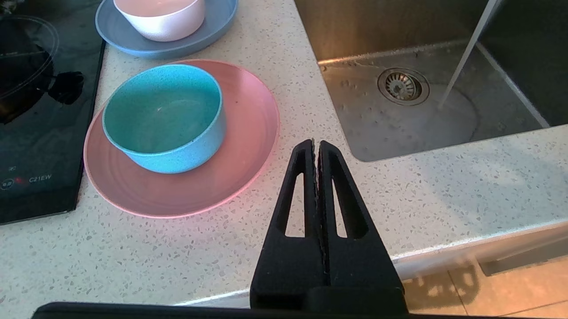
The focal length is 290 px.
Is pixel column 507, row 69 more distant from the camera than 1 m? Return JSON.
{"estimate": false}

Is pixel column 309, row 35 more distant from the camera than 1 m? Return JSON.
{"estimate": false}

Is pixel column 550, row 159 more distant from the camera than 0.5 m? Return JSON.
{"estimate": false}

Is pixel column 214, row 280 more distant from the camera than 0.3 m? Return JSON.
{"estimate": false}

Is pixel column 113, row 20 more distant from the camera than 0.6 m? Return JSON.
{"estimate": false}

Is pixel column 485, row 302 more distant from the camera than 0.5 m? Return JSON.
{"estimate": true}

